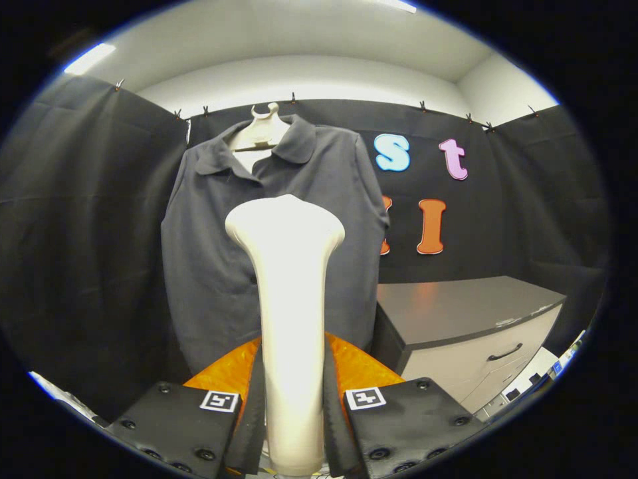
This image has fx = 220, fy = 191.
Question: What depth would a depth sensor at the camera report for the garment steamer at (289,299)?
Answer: 11.7 cm.

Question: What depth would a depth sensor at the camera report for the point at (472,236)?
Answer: 108.9 cm.

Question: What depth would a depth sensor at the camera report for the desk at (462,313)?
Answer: 35.1 cm.

